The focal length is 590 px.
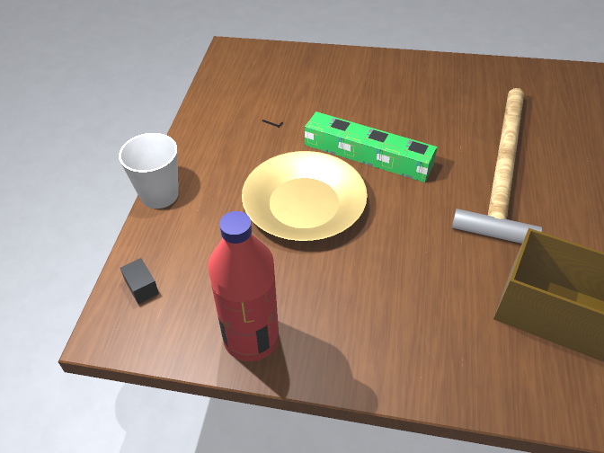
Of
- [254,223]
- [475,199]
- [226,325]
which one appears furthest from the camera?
[475,199]

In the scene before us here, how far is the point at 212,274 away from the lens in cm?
59.7

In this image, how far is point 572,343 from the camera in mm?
701

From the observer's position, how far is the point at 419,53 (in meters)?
1.113

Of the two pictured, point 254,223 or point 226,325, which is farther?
point 254,223

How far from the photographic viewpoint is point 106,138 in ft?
6.614

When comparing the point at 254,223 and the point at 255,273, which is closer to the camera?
the point at 255,273

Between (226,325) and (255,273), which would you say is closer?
(255,273)

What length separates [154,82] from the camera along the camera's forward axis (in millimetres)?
2229

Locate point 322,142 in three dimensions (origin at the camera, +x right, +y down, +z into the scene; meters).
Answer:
(0.031, -0.130, 0.926)

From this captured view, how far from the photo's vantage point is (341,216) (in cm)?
83.6

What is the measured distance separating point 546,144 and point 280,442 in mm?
836

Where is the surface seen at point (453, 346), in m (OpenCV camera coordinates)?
(0.178, 0.141, 0.711)

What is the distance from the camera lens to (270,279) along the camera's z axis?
0.608 m

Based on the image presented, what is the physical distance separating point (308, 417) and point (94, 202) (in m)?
0.948

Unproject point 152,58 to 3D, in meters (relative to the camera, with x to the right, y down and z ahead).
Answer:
(-0.594, -0.665, 2.332)

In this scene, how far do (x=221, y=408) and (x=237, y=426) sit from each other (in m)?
0.059

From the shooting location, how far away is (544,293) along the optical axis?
66.5 cm

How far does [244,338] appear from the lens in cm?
65.8

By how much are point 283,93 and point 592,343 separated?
62.2 centimetres

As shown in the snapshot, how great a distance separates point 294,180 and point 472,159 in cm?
27.5

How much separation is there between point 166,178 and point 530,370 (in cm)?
51.9

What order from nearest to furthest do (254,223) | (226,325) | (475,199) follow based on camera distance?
(226,325), (254,223), (475,199)
